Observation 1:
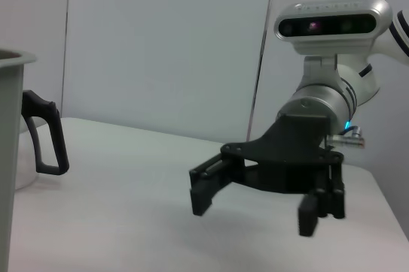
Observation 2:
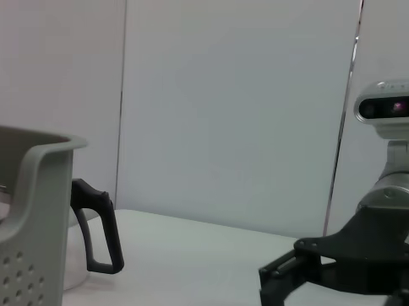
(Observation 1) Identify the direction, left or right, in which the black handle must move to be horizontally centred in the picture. right
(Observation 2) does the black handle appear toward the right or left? left
